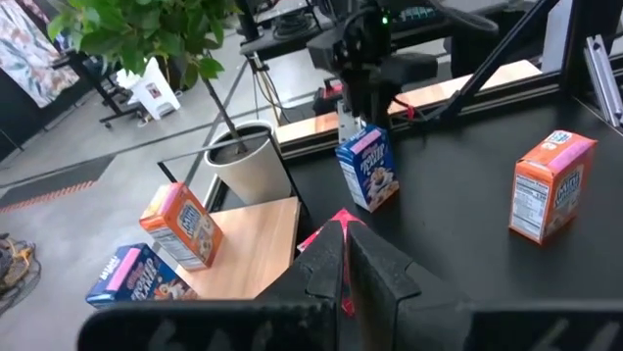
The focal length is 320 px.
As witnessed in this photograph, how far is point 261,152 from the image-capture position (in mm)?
521

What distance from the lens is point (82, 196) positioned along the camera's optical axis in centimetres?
290.8

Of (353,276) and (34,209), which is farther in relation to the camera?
(34,209)

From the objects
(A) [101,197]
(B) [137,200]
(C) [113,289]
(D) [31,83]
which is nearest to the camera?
(C) [113,289]

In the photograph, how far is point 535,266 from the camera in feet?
1.23

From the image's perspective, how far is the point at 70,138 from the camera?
4.33 metres

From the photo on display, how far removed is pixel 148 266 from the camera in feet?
1.27

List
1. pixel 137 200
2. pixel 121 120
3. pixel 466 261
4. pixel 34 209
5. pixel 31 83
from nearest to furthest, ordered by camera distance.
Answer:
1. pixel 466 261
2. pixel 137 200
3. pixel 34 209
4. pixel 121 120
5. pixel 31 83

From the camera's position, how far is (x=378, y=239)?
0.290 feet

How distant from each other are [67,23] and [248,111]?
2.73 m

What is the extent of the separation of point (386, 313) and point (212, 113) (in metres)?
3.59

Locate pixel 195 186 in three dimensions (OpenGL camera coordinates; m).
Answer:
(-0.883, -0.086, -2.422)

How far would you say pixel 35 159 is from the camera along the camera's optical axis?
13.575ft

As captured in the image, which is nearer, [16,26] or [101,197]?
[101,197]

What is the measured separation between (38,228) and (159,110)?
168.1cm

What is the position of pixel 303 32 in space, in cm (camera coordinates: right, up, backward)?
(-2.5, 42.6, -95.1)

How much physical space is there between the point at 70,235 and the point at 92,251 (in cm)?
44.2

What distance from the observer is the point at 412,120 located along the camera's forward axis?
2.072ft

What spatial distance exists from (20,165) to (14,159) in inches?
16.07

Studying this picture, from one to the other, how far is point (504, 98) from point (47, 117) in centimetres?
609.9

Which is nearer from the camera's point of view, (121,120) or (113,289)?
(113,289)

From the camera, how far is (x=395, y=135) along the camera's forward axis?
0.65m

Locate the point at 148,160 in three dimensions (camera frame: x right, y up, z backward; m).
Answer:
(-1.556, 0.144, -3.034)
